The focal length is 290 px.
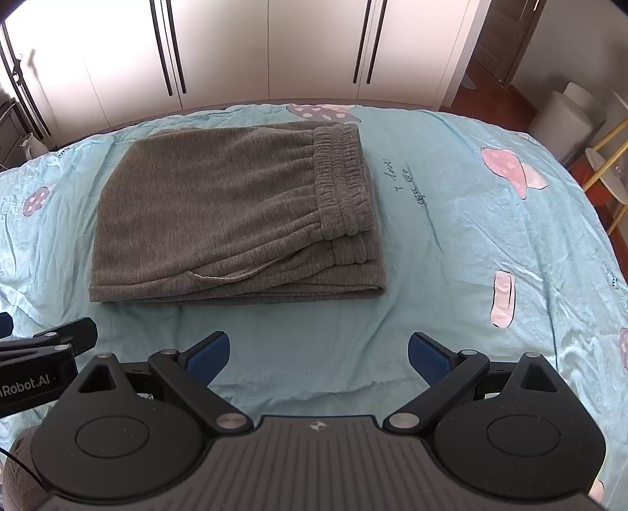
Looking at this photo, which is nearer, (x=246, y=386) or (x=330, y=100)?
(x=246, y=386)

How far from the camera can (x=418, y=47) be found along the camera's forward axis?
97.1 centimetres

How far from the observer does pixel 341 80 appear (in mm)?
1120

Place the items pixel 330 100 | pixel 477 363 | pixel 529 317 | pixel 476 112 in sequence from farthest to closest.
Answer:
pixel 476 112, pixel 330 100, pixel 529 317, pixel 477 363

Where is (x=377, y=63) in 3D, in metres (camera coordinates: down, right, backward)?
(-0.905, 0.261, -1.050)

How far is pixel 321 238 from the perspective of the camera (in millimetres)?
279

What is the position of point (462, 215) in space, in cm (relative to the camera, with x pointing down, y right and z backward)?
(-7.7, 21.1, -38.8)

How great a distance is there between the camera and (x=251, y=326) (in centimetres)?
29.8

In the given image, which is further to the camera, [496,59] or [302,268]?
[496,59]

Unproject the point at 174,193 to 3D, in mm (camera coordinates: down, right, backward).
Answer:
(-90, -173, -314)

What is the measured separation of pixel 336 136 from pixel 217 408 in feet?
1.014

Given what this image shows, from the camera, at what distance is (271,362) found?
0.282 meters

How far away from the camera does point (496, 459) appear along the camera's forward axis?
3.9 cm

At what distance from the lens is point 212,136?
33.1 cm

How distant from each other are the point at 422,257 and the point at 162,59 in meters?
1.261

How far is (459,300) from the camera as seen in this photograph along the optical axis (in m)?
0.331

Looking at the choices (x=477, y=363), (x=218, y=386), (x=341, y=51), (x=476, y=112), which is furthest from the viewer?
(x=476, y=112)

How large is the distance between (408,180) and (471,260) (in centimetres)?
14.8

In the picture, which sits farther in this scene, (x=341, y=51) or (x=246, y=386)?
(x=341, y=51)

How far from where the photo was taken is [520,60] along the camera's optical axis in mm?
1526

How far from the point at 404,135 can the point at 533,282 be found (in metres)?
0.330

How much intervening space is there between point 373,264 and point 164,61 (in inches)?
48.89

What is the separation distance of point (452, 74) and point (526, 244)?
1.199 metres
